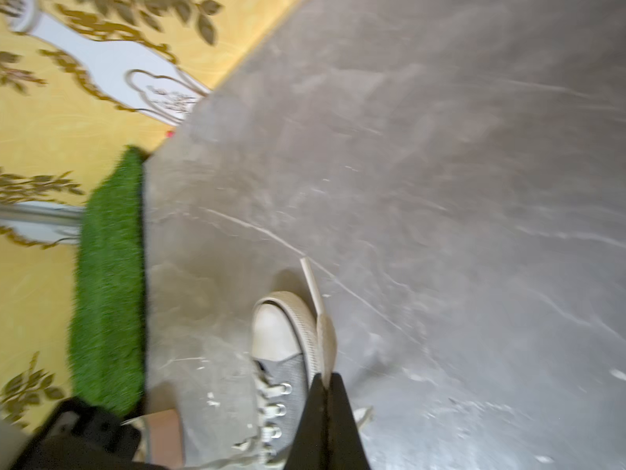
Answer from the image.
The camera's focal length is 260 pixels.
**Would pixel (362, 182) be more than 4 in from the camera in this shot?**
yes

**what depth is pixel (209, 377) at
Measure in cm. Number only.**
37.0

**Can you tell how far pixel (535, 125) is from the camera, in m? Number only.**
0.183

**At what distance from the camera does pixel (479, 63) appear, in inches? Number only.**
8.2

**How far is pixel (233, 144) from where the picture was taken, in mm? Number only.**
393

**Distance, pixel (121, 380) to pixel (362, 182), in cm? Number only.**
54.6

